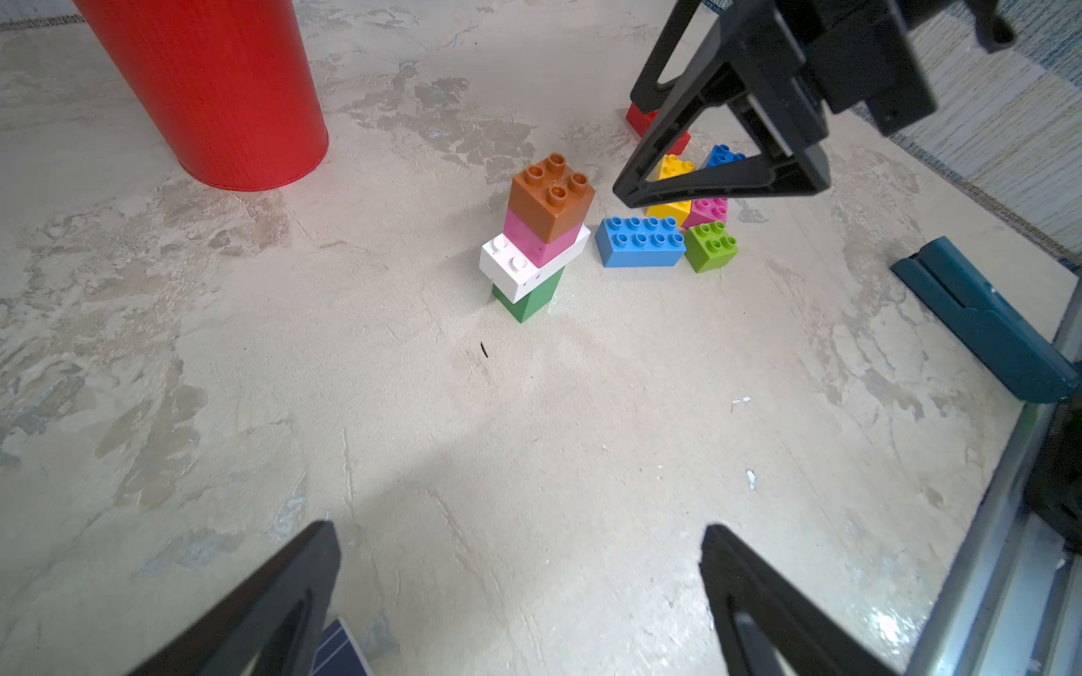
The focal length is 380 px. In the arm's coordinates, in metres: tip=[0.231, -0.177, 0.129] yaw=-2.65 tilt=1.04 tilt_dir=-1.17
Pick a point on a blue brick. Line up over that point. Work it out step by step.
Blue brick: pixel (638, 241)
Where the gripper would land: (489, 562)
Gap right in the picture ≈ 0.101 m
Gap up in the picture ≈ 0.199 m
Picture right, in the arm's axes = (cos(yaw), sin(yaw)) = (cos(-2.65), sin(-2.65)) = (-0.882, -0.472)
Picture up, in the arm's axes = (-sin(yaw), cos(yaw)) = (0.472, -0.882)
Move = gap right × picture right + gap up × picture up = 0.101 × (-0.882, -0.472) + 0.199 × (0.472, -0.882) = (0.005, -0.223) m
New position = tip + move = (0.231, -0.177) + (0.005, -0.223) = (0.236, -0.400) m
Length of the move = √(0.005² + (-0.223)²) = 0.223 m
Lined up to begin with (within 0.02 m)? 0.223 ≥ 0.02, so no
